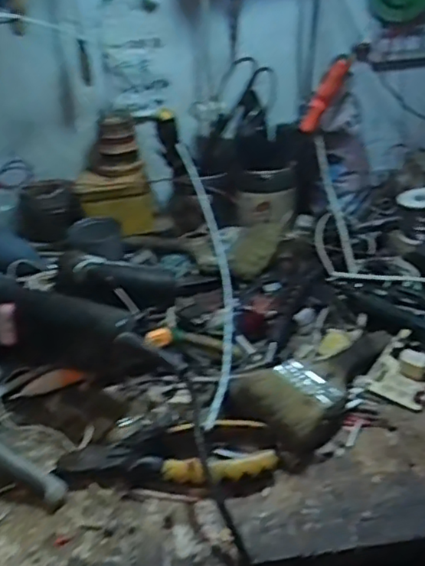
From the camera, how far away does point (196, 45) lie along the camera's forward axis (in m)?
0.758

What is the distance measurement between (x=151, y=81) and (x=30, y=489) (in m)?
0.546

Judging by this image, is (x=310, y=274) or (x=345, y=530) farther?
(x=310, y=274)

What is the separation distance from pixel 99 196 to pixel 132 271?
178 millimetres

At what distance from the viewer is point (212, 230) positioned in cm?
70.0

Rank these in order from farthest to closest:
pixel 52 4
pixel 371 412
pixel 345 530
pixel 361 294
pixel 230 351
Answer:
pixel 52 4, pixel 361 294, pixel 230 351, pixel 371 412, pixel 345 530

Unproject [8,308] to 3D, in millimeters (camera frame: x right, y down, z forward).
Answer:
(-179, 23, 509)

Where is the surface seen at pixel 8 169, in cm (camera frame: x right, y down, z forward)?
(-26.4, -14.7, 74.9)

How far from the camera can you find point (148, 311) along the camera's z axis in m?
0.613

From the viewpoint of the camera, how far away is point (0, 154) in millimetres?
774

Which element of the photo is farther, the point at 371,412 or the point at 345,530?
the point at 371,412

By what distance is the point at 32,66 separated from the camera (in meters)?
0.719

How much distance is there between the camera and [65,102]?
753mm

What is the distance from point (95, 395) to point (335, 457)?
215 millimetres

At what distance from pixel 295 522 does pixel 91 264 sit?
0.338 meters

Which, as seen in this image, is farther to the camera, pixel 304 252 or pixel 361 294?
pixel 304 252

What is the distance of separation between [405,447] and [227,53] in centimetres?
52.8

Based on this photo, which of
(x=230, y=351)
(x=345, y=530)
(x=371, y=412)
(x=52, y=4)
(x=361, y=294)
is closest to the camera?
(x=345, y=530)

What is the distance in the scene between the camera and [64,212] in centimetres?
76.7

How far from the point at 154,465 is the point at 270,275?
0.309 metres

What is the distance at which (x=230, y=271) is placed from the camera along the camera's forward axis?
2.162ft

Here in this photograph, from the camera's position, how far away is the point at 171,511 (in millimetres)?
407

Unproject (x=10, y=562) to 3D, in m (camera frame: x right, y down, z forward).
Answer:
(-0.131, 0.182, 0.377)
